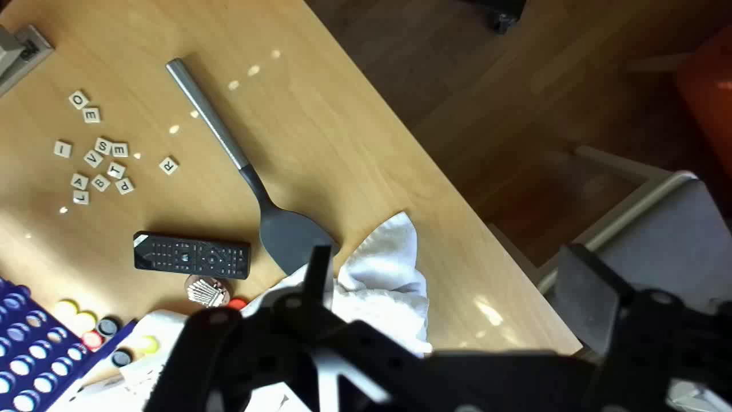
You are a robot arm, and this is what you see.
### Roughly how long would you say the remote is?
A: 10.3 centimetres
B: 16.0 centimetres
B

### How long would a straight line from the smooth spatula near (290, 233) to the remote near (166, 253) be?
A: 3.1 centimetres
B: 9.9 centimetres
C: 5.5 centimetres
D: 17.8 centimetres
D

